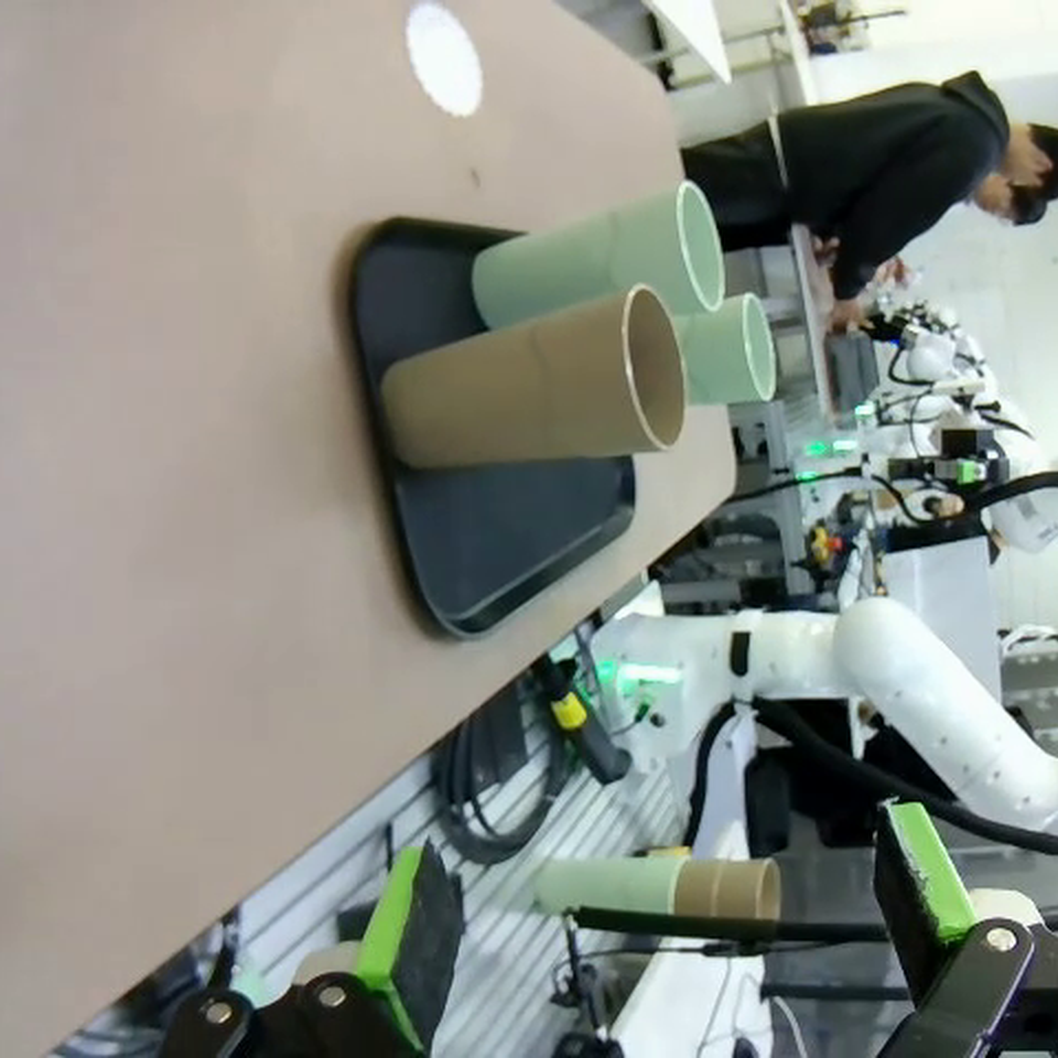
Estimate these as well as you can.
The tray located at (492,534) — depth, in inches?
approx. 21.1 in
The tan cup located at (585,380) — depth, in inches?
approx. 14.7 in
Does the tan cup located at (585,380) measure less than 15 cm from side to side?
yes
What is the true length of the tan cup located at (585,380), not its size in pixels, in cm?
approx. 16.6 cm
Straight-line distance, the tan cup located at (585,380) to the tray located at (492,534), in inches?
approx. 7.5 in
